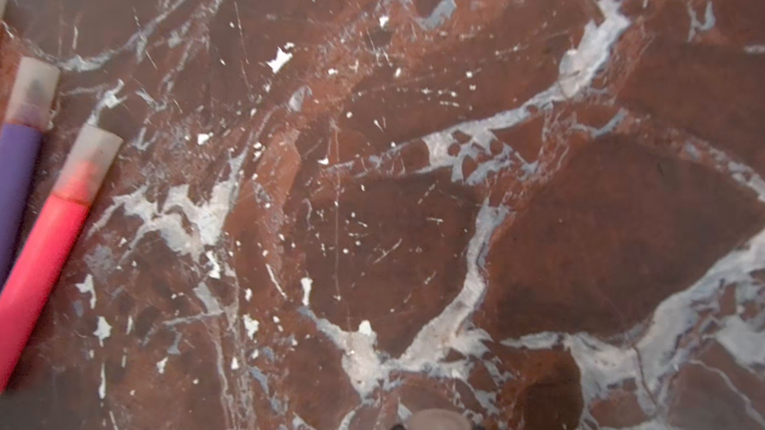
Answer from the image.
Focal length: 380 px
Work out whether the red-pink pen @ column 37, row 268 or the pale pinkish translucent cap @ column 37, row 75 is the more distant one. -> the pale pinkish translucent cap
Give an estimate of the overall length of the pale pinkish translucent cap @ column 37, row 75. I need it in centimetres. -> 3.5 cm
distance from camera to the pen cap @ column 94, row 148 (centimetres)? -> 18.4 cm
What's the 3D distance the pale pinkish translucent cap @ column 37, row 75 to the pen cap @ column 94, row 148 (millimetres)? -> 74 mm
